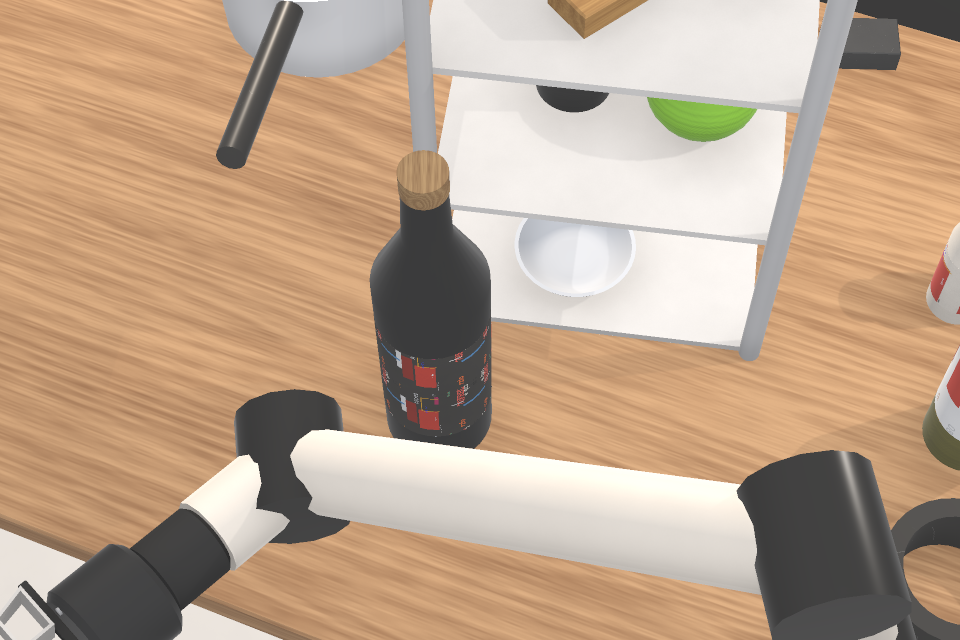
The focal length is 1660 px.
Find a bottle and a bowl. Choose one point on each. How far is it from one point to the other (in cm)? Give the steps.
Bottle: pixel (433, 315), depth ≈ 101.4 cm
Bowl: pixel (573, 256), depth ≈ 125.6 cm
Difference across the image ≈ 10.9 cm
Depth difference = 125.6 − 101.4 = 24.2 cm
Total distance = √(difference across the image² + depth difference²) = √(10.9² + 24.2²) = 26.5 cm
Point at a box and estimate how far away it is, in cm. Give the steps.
Pixel: (872, 45)
Edge pixels: (869, 69), (871, 18)
Size in pixels = √((871 − 869)² + (69 − 18)²) = 51 px
True size ≈ 4.2 cm
Distance = focal length × true size ÷ size in pixels = 1660 × 4.2 ÷ 51 = 136.7 cm
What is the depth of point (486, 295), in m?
1.03
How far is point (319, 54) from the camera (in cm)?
133.2
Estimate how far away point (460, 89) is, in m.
1.16
